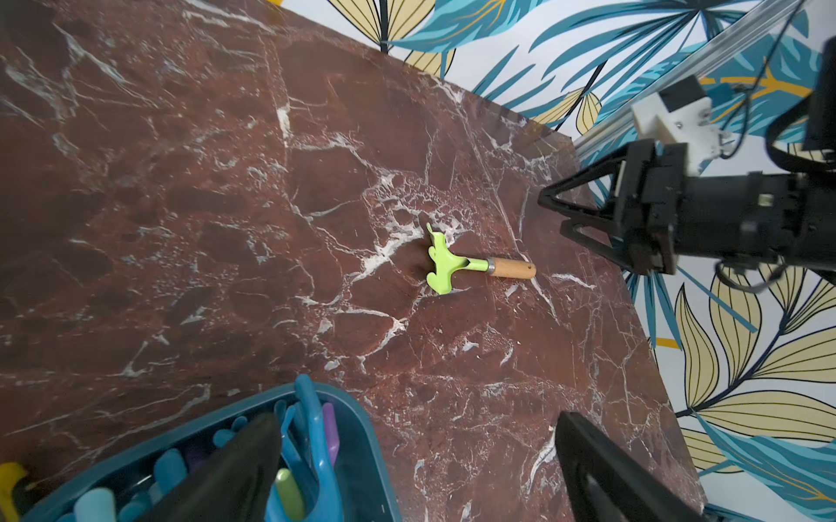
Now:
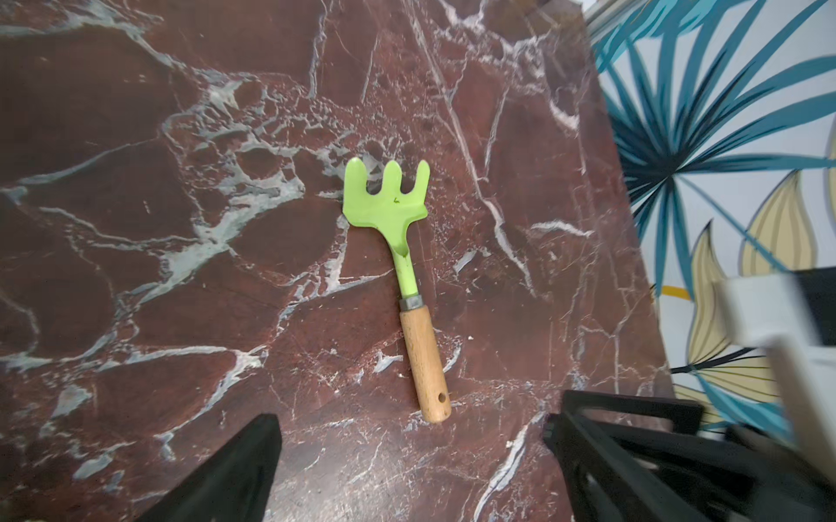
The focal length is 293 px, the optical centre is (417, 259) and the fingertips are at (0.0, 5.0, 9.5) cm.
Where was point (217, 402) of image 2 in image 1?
[385, 345]
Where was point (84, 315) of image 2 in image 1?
[331, 283]
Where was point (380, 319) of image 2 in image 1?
[465, 317]
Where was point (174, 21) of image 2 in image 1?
[367, 144]
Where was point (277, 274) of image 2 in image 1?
[411, 278]
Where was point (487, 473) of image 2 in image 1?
[537, 446]
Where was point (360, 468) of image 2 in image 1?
[457, 412]
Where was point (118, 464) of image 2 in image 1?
[342, 367]
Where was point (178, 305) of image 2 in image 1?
[368, 286]
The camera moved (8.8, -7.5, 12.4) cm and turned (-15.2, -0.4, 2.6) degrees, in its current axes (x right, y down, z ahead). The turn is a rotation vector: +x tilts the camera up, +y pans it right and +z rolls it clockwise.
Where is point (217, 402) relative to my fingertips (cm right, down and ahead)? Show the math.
In image 1: (385, 345)
Lens distortion: small
Corrected for the turn = (385, 345) rotated by (15.2, 0.4, -2.6) degrees = (390, 266)
Shift in x = 390 - 217 = 173 px
Pixels from centre = 390 - 417 = -27 px
Depth = (focal length * move right - pixels from centre * move ahead) / shift = (293 * 8.8 - (-27) * 12.4) / 173 = (2578.4 - (-334.8)) / 173 = 2913.2 / 173 = 16.8 cm
Right of the camera: about -11.4 cm
Down from the camera: about 7.7 cm
From the fingertips = (right, down, depth) - fingertips = (-11.4, 7.7, 16.8) - (0.0, 5.0, 9.5) = (-11.4, 2.7, 7.3) cm
Between the fingers? no
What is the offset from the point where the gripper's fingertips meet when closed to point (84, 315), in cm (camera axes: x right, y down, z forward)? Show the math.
In image 1: (331, 283)
Lens distortion: small
Corrected for the turn = (331, 283) rotated by (15.2, 0.4, -2.6) degrees = (332, 209)
Shift in x = 332 - 84 = 248 px
Pixels from centre = 332 - 417 = -85 px
Depth = (focal length * move right - pixels from centre * move ahead) / shift = (293 * 8.8 - (-85) * 12.4) / 248 = (2578.4 - (-1054)) / 248 = 3632.4 / 248 = 14.6 cm
Right of the camera: about -16.7 cm
Down from the camera: about 2.6 cm
From the fingertips = (right, down, depth) - fingertips = (-16.7, 2.6, 14.6) - (0.0, 5.0, 9.5) = (-16.7, -2.4, 5.1) cm
Between the fingers? no
